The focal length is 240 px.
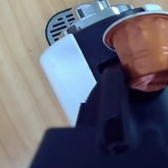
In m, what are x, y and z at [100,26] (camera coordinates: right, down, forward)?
(0.010, -0.035, 0.151)

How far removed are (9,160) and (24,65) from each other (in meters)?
0.13

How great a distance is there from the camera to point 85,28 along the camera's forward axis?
0.15 metres

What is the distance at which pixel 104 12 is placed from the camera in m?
0.16

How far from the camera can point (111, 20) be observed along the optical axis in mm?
151

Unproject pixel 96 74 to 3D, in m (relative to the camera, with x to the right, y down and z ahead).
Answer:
(0.007, -0.006, 0.150)

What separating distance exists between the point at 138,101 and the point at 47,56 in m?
0.07

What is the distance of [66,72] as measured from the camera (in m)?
0.16

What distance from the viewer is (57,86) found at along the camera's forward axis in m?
0.17

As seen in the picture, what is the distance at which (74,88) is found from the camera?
161 mm

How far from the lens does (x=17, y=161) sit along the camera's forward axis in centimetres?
36.1

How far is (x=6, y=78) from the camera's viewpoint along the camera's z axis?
1.200ft

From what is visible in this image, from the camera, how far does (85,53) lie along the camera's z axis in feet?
0.50

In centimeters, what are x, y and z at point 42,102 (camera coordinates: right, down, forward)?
(-5.5, 2.4, 36.5)
